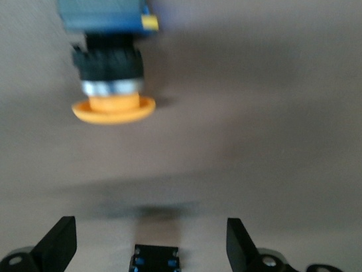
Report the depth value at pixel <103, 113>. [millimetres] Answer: 116 millimetres from the camera.
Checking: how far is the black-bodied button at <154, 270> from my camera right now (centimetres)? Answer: 16.6 centimetres, roughly.
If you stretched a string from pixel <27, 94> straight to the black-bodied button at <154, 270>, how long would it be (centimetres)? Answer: Around 13.2 centimetres, point to point.
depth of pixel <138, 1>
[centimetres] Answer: I'd say 9.7 centimetres.
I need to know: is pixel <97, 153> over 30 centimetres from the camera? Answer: no
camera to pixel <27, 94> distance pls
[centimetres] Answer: That's 13.8 centimetres.
